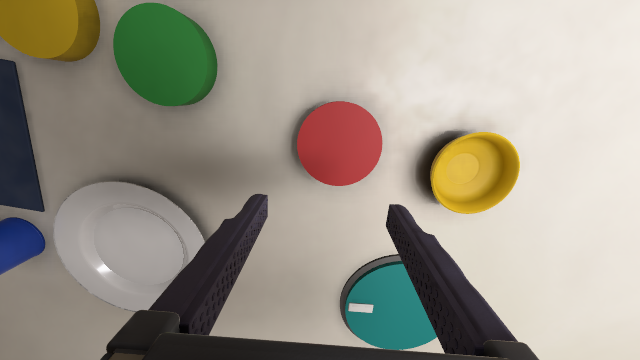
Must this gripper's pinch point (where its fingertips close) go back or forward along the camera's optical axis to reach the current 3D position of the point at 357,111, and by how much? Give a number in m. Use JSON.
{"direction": "forward", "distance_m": 0.108}

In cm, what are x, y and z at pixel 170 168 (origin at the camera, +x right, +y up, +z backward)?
(-20.1, 1.5, -32.9)

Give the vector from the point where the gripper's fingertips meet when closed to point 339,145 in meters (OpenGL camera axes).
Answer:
(0.018, 0.061, -0.121)

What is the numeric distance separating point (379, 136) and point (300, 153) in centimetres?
9.4

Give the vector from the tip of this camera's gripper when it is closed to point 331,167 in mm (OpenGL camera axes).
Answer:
(9, 36, -130)

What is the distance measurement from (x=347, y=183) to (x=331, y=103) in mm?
97

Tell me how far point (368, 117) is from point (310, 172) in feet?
0.306

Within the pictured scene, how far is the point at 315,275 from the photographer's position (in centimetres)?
37.9

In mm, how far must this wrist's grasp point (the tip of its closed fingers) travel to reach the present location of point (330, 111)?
146

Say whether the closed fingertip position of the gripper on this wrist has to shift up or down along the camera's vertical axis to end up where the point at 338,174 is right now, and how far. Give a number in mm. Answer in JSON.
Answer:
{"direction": "up", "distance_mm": 27}

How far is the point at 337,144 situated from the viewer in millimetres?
287

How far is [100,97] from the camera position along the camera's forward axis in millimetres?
302

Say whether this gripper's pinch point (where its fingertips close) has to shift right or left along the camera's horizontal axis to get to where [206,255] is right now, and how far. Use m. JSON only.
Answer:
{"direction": "left", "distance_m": 0.051}

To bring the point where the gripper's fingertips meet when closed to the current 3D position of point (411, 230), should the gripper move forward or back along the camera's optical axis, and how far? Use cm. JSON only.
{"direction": "back", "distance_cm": 3.6}

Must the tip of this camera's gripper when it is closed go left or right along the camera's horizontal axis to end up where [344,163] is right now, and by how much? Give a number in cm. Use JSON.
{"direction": "right", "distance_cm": 2.4}

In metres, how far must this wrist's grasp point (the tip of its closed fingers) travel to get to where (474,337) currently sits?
0.106

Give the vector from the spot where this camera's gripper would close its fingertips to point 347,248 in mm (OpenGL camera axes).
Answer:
(35, -81, -195)

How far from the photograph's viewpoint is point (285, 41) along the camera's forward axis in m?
0.278

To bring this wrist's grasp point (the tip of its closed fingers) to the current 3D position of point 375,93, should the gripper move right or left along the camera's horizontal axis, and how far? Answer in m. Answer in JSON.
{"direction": "right", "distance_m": 0.061}

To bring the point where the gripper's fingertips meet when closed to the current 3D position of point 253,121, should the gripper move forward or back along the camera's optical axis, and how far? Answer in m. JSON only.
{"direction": "forward", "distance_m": 0.140}
